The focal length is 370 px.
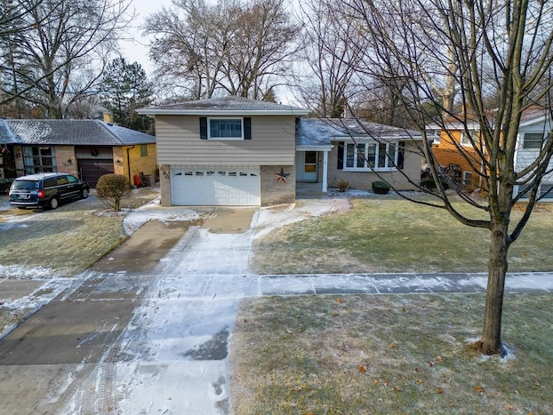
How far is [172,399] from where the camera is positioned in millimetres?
4367

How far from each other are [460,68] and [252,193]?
13.6m

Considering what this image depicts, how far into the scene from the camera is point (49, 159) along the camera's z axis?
22.7 m

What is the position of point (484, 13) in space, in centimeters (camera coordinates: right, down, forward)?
(215, -200, 381)

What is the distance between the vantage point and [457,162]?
22.6 metres

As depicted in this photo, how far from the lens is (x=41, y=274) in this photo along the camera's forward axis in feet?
28.4

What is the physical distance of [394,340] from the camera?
5.48 meters

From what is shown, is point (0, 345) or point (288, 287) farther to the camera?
point (288, 287)

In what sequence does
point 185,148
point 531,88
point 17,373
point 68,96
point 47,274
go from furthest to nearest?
1. point 68,96
2. point 185,148
3. point 47,274
4. point 17,373
5. point 531,88

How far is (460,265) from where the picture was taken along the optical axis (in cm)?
888

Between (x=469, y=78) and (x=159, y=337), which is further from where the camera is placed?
(x=159, y=337)

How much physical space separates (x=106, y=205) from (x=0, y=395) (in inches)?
544

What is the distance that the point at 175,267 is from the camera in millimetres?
9028

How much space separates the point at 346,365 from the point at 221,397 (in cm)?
166

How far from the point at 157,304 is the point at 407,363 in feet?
14.7

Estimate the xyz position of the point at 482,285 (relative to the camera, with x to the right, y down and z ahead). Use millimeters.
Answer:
(4262, 1620, 7676)

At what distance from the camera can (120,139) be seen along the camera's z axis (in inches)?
869

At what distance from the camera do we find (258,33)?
29.2 meters

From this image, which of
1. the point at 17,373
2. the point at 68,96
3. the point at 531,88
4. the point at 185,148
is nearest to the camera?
the point at 531,88

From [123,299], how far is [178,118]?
10693mm

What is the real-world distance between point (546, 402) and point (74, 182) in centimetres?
2013

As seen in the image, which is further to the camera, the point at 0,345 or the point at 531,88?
the point at 0,345

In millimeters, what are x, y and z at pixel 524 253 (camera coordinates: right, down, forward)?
(6484, 1206, 9673)
